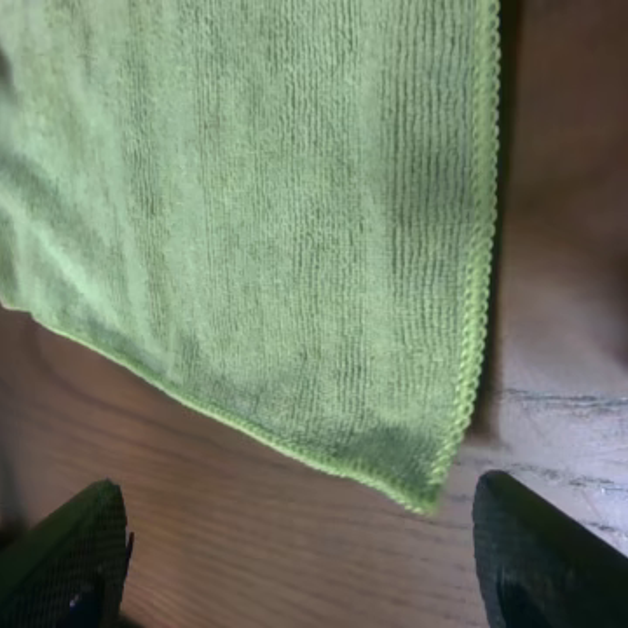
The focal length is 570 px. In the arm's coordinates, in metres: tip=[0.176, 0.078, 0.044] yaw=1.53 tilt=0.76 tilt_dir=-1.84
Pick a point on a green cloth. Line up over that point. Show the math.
Green cloth: pixel (229, 149)
Spot straight below the gripper: (459, 404)
Offset right in the image ~ -0.083 m
Offset up in the image ~ 0.061 m
Image right, in the arm's axes = (cos(yaw), sin(yaw)) = (cos(1.53), sin(1.53)) = (0.041, 0.999)
Image up, in the arm's axes = (-sin(yaw), cos(yaw)) = (-0.999, 0.041)
Move = offset right * image right + offset up * image up = -0.083 * (0.041, 0.999) + 0.061 * (-0.999, 0.041) = (-0.064, -0.080) m
Goal = tip + move = (0.176, 0.078) + (-0.064, -0.080) = (0.112, -0.002) m
Length of the move = sqrt((-0.064)**2 + (-0.080)**2) = 0.102 m
Lined up already (within 0.02 m)? 0.102 >= 0.02, so no
